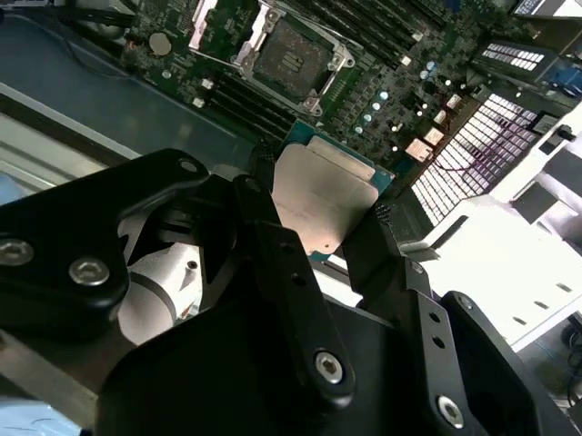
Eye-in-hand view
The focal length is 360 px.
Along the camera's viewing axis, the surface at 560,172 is 38.2 centimeters out.
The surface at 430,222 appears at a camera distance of 29.9 centimeters.
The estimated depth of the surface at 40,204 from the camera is 7.0 centimeters.
